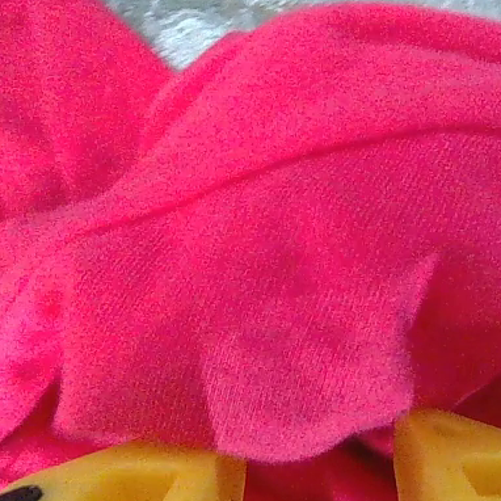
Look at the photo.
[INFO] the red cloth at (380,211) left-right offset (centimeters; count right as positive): +0.8
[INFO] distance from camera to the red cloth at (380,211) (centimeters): 7.3
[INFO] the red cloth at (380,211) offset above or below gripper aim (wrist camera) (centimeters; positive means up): +4.4
